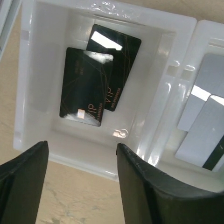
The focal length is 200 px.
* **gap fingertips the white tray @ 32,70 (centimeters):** 7.7
